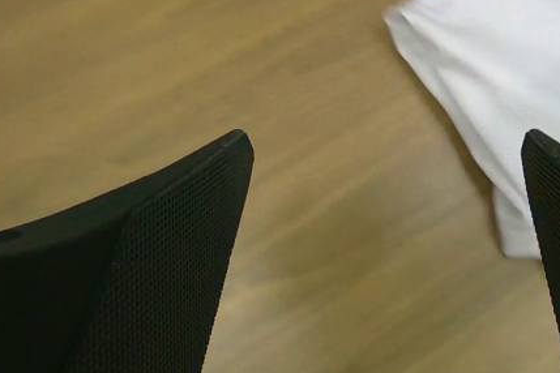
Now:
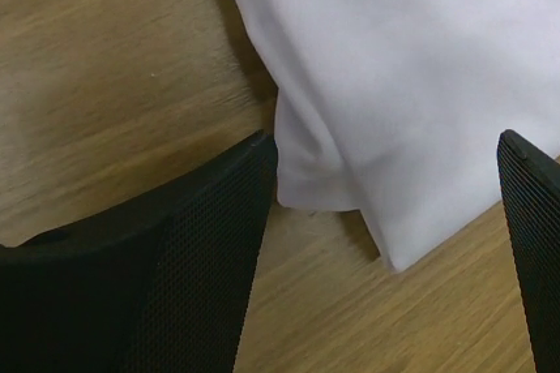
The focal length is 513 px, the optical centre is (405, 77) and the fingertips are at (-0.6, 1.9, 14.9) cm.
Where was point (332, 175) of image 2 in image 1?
[530, 227]
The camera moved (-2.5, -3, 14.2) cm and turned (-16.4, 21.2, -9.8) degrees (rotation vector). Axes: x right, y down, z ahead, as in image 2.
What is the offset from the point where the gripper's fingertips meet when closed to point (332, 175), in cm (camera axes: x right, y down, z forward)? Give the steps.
Same point in image 1: (530, 227)
Lens distortion: small
Without the rotation = (530, 227) rotated by (16.4, -21.2, 9.8) degrees = (322, 76)
Shift in y = 76 − 175 = -99 px
Pixels from centre = 76 − 77 = -1 px
Depth = (focal length × move down − pixels from centre × move ahead) ÷ shift = (513 × (-3) − (-1) × 14.2) ÷ (-99) = (-1539 − (-14.2)) ÷ (-99) = -1524.8 ÷ (-99) = 15.4 cm
Right of the camera = (x − centre x) × depth ÷ focal length = (332 − 405) × 15.4 ÷ 513 = -2.2 cm
Down from the camera = (y − centre y) × depth ÷ focal length = (175 − 77) × 15.4 ÷ 513 = 2.9 cm
From the fingertips = (right, down, depth) − fingertips = (-2.2, 2.9, 15.4) − (-0.6, 1.9, 14.9) = (-1.6, 1.0, 0.5) cm
Between the fingers? maybe
